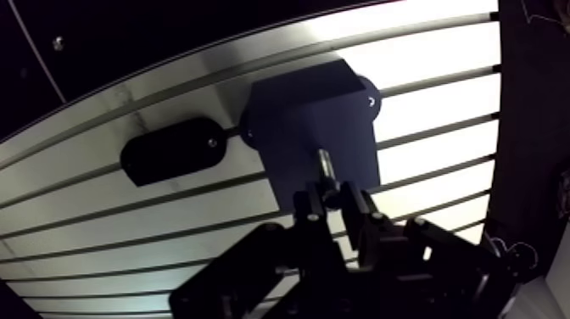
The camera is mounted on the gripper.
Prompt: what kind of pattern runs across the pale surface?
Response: long parallel dark grooves

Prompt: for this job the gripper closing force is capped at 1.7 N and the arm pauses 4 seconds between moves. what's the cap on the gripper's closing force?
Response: the closing force is capped at 1.7 N.

Prompt: The dark blue block at (297, 110) from the black oval holder at (170, 151), distance? (in inches) Just the number.
Response: 5.2

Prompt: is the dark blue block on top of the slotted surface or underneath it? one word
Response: on

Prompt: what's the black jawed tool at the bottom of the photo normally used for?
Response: gripping and picking things up

Prompt: So how far away from us is the spot at pixel (513, 240) in this picture? (in inches) Just the number.
Response: 71.0

